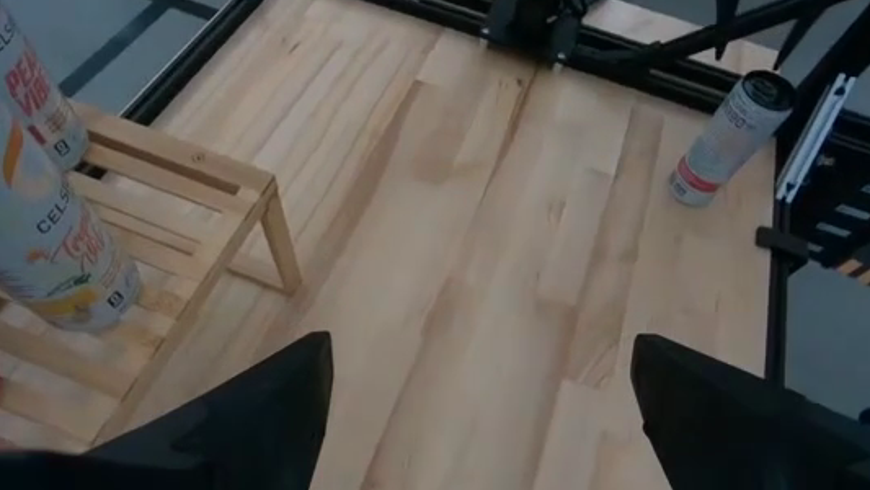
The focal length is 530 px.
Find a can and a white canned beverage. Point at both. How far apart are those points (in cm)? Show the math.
Can: at (754, 110), depth ~ 50.3 cm
White canned beverage: at (4, 214), depth ~ 21.8 cm
Difference in the image plane ~ 49.9 cm
Depth difference = 50.3 - 21.8 = 28.5 cm
Total distance = sqrt(difference in the image plane**2 + depth difference**2) = sqrt(49.9**2 + 28.5**2) = 57.5 cm
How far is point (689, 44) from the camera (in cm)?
65.9
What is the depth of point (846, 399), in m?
1.453
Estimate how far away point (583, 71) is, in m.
0.731
